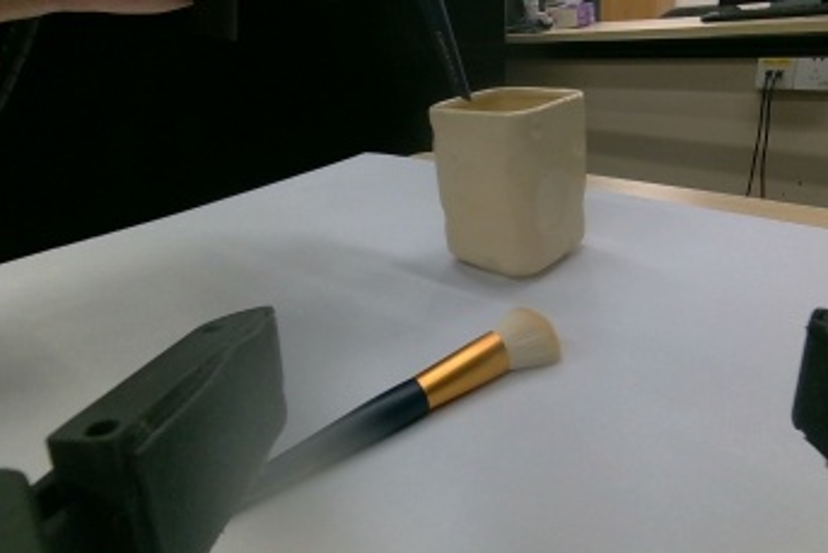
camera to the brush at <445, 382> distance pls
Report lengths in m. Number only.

0.243

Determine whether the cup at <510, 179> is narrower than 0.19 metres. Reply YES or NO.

YES

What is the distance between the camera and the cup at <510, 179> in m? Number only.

0.311

